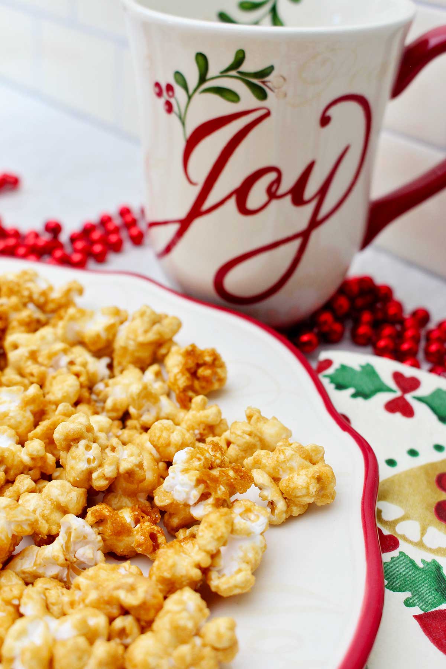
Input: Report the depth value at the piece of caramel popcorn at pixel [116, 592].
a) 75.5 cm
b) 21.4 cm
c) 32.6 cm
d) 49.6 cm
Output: c
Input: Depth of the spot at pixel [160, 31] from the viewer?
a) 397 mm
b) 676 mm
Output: a
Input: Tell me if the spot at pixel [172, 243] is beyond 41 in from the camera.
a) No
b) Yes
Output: a
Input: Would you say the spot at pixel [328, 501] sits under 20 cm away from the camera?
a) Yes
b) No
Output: b
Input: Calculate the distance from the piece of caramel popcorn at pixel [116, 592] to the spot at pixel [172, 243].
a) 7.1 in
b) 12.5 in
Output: a
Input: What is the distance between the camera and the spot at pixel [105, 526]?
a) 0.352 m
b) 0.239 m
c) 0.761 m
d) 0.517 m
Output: a
